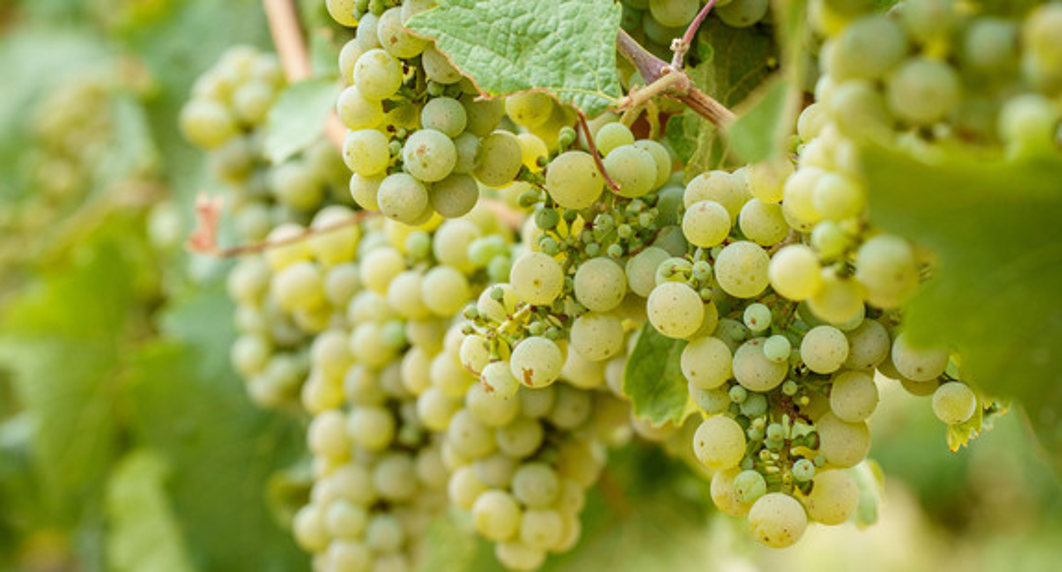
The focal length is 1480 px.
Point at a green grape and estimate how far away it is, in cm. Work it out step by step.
Location: (866, 49)
Edges: (827, 69), (901, 30)
Apparent span = √((901 - 827)² + (69 - 30)²) = 84 px
Real span ≈ 1.5 cm
Distance from the camera = focal length · real span / apparent span = 1480 · 1.5 / 84 = 26.4 cm
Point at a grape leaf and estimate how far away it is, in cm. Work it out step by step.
Location: (657, 378)
Edges: (646, 324), (665, 422)
Apparent span = √((665 - 646)² + (422 - 324)²) = 100 px
Real span ≈ 2.4 cm
Distance from the camera = focal length · real span / apparent span = 1480 · 2.4 / 100 = 35.5 cm
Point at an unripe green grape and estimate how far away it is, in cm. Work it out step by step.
Location: (924, 91)
Edges: (889, 104), (957, 78)
Apparent span = √((957 - 889)² + (104 - 78)²) = 73 px
Real span ≈ 1.3 cm
Distance from the camera = focal length · real span / apparent span = 1480 · 1.3 / 73 = 26.4 cm
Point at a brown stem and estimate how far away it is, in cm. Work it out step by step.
Location: (596, 154)
Edges: (576, 110), (615, 191)
Apparent span = √((615 - 576)² + (191 - 110)²) = 90 px
Real span ≈ 2.0 cm
Distance from the camera = focal length · real span / apparent span = 1480 · 2.0 / 90 = 32.9 cm
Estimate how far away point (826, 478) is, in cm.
33.7
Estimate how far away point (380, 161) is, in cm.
32.4
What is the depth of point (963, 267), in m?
0.269
